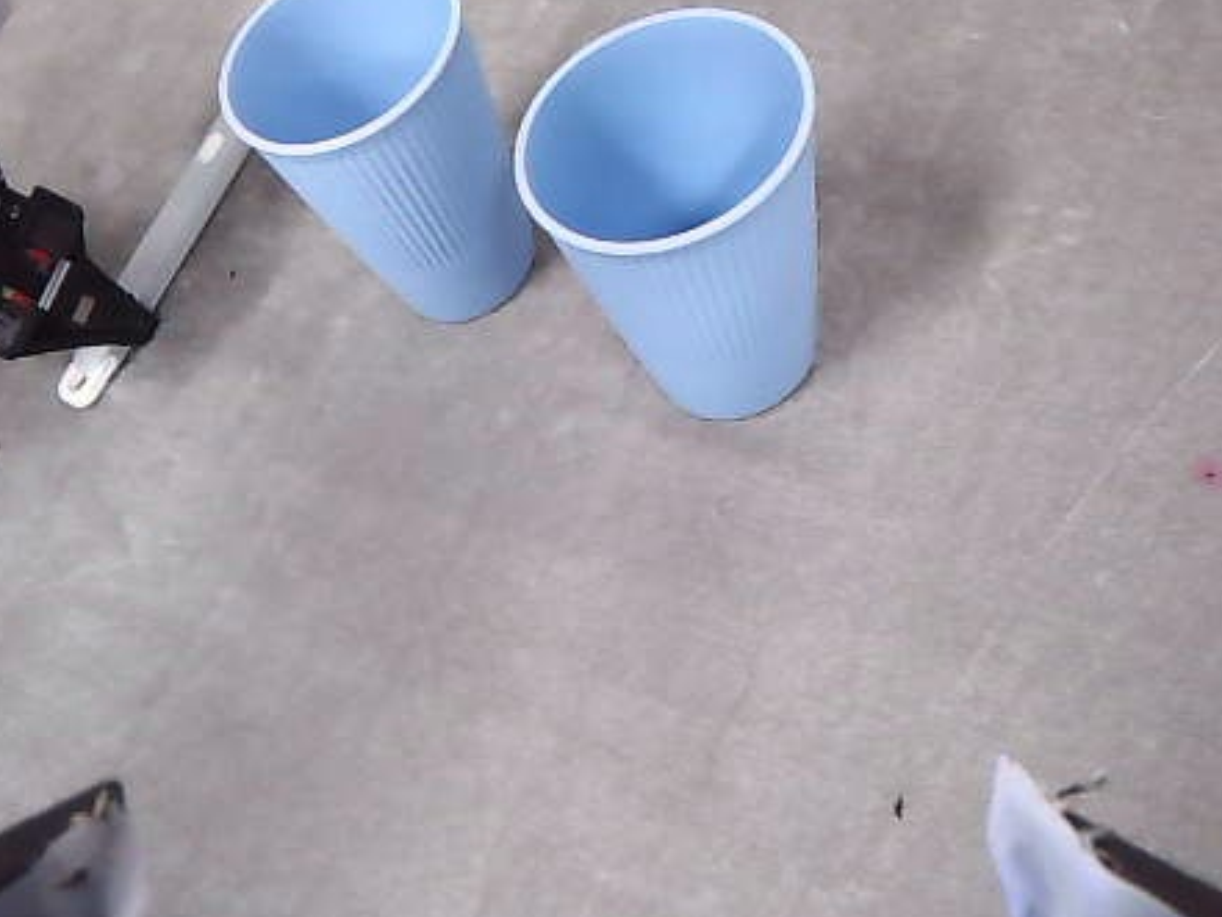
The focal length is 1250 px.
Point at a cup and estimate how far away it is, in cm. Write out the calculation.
Position in the image: (350, 81)
Endpoints: (282, 179), (493, 110)
Size in the image = √((493 − 282)² + (179 − 110)²) = 222 px
Physical size ≈ 7.1 cm
Depth = focal length × physical size ÷ size in the image = 1250 × 7.1 ÷ 222 = 40.0 cm
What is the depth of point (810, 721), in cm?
37.0
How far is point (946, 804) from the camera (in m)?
0.348
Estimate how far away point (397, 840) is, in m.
0.396
